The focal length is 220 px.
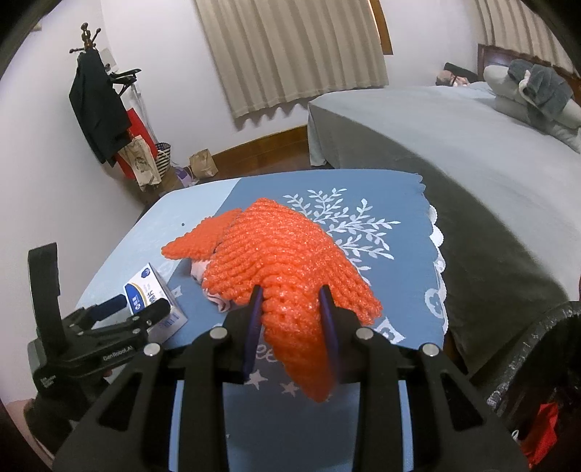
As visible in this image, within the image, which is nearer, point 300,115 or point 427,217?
point 427,217

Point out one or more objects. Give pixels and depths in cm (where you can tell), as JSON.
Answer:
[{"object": "box", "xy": [145, 283], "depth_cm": 22.5}, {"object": "orange foam net", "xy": [283, 254]}, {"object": "coat rack", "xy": [88, 43]}, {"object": "grey bed", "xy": [418, 127], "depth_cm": 57.7}]

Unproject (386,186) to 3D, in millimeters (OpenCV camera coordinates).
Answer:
(139, -76, 299)

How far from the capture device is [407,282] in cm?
18.4

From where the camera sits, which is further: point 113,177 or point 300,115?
point 300,115

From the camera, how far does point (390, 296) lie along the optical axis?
0.589 feet

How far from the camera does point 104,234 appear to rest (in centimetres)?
101.0

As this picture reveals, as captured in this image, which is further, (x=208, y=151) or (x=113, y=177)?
(x=208, y=151)

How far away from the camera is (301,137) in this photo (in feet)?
6.438

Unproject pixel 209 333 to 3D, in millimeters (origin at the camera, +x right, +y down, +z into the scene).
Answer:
(-32, 36, 75)

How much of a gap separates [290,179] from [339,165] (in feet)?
3.245

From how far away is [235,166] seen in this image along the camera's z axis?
202.2cm

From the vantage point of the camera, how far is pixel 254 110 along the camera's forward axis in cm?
168.6

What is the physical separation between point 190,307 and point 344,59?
218.4 cm

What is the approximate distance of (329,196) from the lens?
1.024 ft

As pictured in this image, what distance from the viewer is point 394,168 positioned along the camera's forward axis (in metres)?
0.644

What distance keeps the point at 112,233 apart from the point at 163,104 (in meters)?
1.238

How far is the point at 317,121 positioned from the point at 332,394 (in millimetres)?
1496
